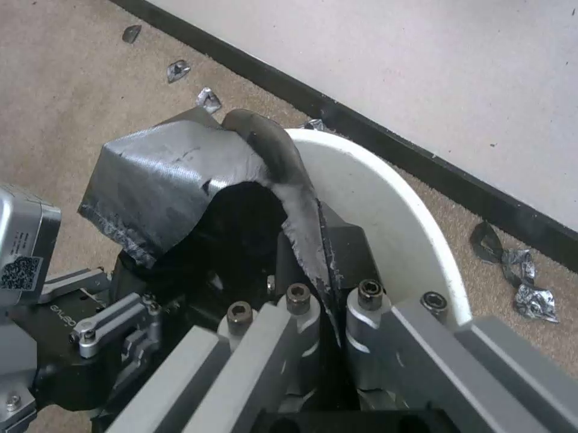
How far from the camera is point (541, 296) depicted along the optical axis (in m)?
0.433

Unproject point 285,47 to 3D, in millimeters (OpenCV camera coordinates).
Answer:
(-10, -253, 581)

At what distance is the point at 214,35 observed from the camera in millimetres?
693

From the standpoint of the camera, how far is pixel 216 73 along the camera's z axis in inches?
28.59

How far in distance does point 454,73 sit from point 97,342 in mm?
470

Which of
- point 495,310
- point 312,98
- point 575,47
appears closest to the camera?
point 575,47

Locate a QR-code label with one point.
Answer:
(17, 274)

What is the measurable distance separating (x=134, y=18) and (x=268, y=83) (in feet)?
1.598

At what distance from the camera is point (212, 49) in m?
0.721

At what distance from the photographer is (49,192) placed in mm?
628

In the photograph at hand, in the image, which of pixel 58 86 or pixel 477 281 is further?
pixel 58 86

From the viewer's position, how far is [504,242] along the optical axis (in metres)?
0.475

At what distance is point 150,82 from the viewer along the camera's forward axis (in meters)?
0.737

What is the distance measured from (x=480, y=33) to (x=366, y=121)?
223 millimetres

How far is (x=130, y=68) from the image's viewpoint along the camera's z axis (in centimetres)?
76.5

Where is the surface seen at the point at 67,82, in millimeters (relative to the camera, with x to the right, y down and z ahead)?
(-594, -267, 765)

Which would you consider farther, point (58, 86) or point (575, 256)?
point (58, 86)

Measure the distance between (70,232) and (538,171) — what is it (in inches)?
32.63
